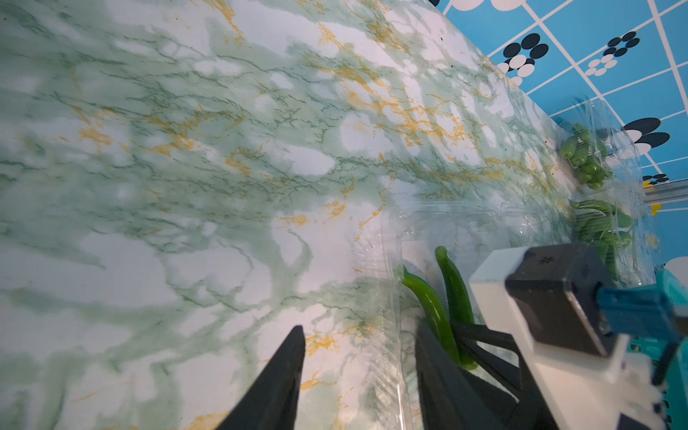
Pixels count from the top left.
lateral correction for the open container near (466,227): Right
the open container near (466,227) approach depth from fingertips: 17.5 centimeters
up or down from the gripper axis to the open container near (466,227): Down
